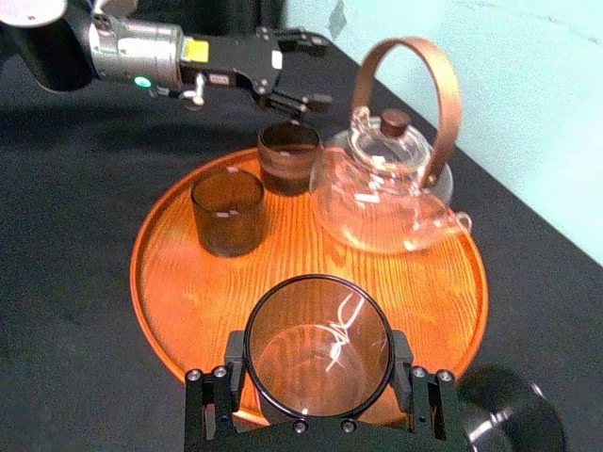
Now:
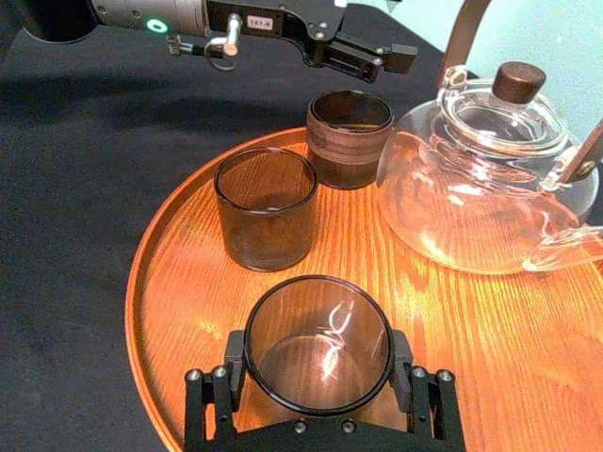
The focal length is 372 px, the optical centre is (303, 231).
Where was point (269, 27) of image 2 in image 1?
[226, 82]
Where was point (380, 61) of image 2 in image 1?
[305, 108]
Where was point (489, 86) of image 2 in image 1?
[379, 123]
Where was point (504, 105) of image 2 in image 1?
[388, 138]
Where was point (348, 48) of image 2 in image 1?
[282, 98]
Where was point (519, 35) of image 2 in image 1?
[426, 70]
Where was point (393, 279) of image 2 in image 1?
[321, 260]
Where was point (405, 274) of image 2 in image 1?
[329, 256]
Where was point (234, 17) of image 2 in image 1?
[199, 76]
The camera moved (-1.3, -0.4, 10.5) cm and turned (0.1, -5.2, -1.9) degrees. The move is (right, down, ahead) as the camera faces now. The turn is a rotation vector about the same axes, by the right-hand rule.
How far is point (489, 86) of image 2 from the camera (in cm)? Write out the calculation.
In image 1: (379, 123)
Lens distortion: small
Without the rotation = (379, 123) rotated by (-0.1, 5.2, 1.9) degrees = (419, 124)
Disparity in x = 419 - 489 = -70 px
Pixels from centre = 419 - 303 = 116 px
Depth = (focal length · move right - pixels from centre · move ahead) / disparity = (372 · (-1.3) - 116 · 10.5) / (-70) = (-483.6 - 1218) / (-70) = -1701.6 / (-70) = 24.3 cm
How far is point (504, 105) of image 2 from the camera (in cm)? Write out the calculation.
In image 1: (388, 138)
Lens distortion: small
Without the rotation = (388, 138) rotated by (-0.1, 5.2, 1.9) degrees = (427, 140)
Disparity in x = 427 - 504 = -77 px
Pixels from centre = 427 - 303 = 124 px
Depth = (focal length · move right - pixels from centre · move ahead) / disparity = (372 · (-1.3) - 124 · 10.5) / (-77) = (-483.6 - 1302) / (-77) = -1785.6 / (-77) = 23.2 cm
